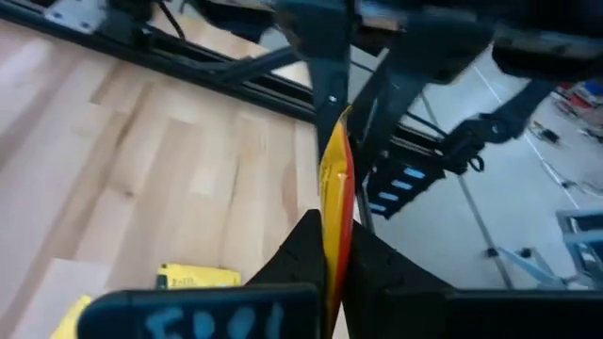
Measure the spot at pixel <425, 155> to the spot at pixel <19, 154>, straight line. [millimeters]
Roughly 581 millimeters.
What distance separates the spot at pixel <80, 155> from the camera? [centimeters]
Roughly 30.7 centimeters.
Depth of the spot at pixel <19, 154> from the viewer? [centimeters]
Roughly 28.2 centimeters.
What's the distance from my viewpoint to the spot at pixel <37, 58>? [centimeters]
Roughly 35.3 centimeters.
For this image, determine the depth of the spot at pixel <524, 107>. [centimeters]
Roughly 53.2 centimeters.
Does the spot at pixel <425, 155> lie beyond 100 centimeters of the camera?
No.
